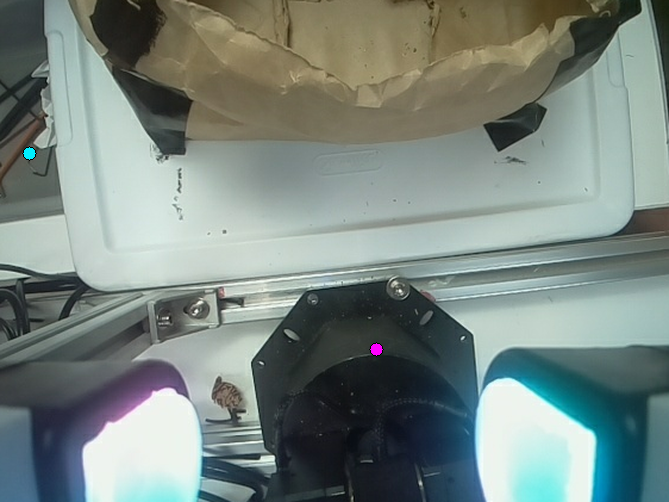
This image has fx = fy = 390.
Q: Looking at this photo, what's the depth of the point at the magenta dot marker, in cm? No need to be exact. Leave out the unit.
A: 20
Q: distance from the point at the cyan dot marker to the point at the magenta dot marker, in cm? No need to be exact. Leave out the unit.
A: 36
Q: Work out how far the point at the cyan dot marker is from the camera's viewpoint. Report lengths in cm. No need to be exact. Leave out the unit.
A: 34
